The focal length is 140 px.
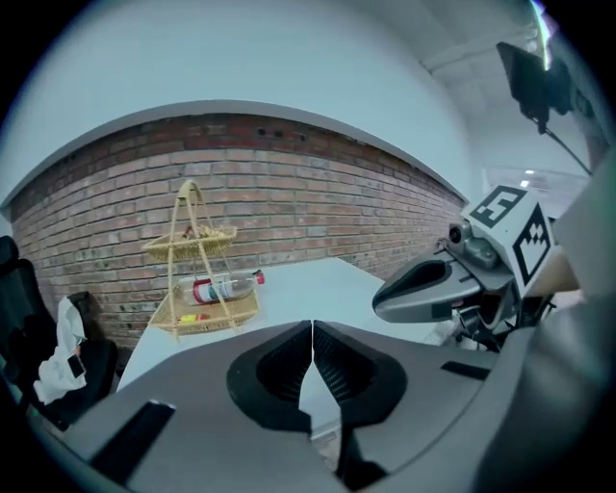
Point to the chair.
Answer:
(30, 356)

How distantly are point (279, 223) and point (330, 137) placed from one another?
1.691 feet

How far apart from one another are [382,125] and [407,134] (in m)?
0.258

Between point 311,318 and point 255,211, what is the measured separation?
47.3 centimetres

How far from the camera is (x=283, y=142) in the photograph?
552mm

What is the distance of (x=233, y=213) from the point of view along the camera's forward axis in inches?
21.58

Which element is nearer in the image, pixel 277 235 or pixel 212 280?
pixel 212 280

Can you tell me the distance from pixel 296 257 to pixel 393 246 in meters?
0.778

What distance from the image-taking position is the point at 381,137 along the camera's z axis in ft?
1.963

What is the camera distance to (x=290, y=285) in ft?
1.696

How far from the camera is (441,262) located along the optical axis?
134 millimetres

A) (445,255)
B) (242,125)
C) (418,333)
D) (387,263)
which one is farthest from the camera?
(387,263)

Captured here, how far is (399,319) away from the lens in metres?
0.114

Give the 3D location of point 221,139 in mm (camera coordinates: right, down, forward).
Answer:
(-357, -445, 447)

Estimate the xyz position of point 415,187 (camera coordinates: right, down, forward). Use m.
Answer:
(0.872, -0.522, 1.007)

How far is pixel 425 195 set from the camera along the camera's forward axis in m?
1.109

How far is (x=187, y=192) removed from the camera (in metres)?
0.216

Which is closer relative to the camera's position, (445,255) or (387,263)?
(445,255)
